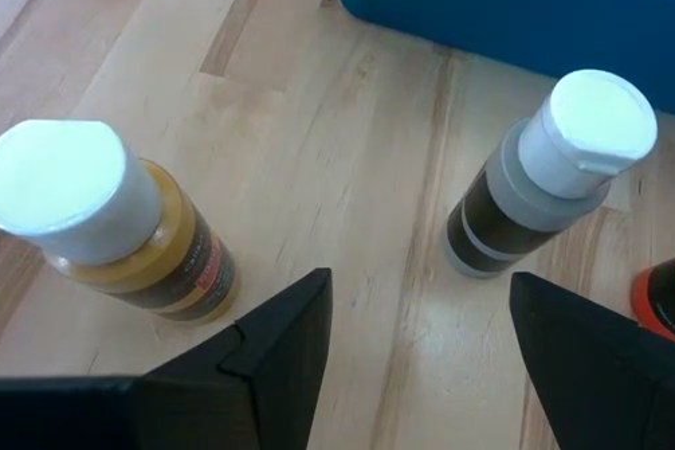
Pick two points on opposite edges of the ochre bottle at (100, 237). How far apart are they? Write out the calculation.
Physical size ≈ 3.3 cm
Edges: (72, 278), (154, 164)
Size in pixels = √((154 − 72)² + (278 − 164)²) = 140 px
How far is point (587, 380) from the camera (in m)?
0.074
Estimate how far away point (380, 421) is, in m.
0.164
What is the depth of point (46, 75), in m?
0.202
